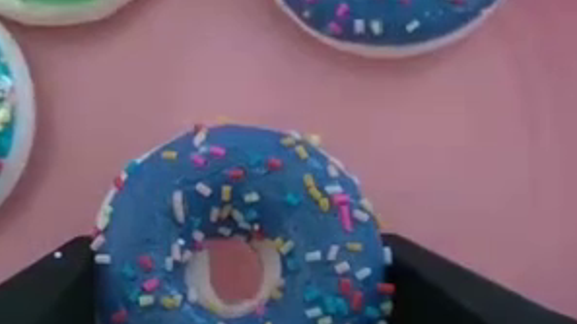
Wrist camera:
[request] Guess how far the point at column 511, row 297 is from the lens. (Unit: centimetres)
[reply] 8.6
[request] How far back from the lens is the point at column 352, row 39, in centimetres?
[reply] 11.7
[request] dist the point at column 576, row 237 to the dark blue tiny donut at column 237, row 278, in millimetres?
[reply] 62
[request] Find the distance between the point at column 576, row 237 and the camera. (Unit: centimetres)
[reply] 12.4
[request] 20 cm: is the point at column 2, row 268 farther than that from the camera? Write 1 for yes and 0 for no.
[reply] 0
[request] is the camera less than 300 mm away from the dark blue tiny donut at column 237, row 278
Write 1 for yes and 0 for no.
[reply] 1
